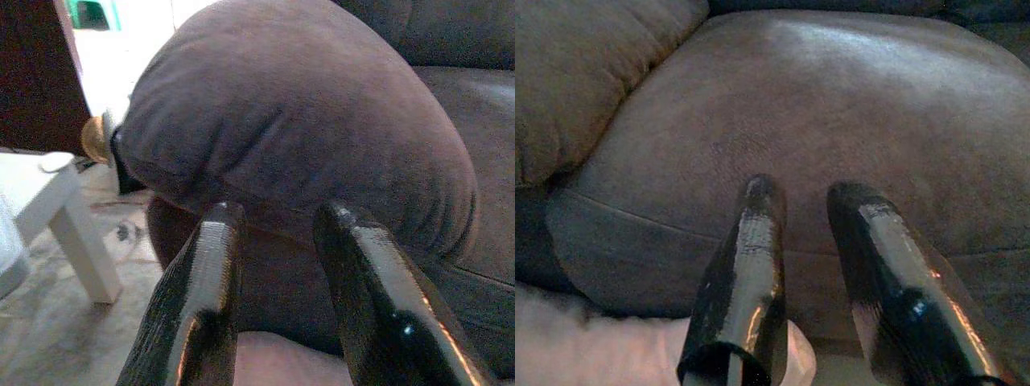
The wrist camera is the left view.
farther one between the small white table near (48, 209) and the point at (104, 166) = point at (104, 166)
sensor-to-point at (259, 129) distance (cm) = 17.6
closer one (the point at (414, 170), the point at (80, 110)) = point at (414, 170)
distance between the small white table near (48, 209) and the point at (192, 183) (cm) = 38.5
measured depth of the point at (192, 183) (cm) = 19.2
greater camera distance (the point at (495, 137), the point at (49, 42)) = point at (49, 42)
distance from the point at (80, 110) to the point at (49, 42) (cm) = 19.3
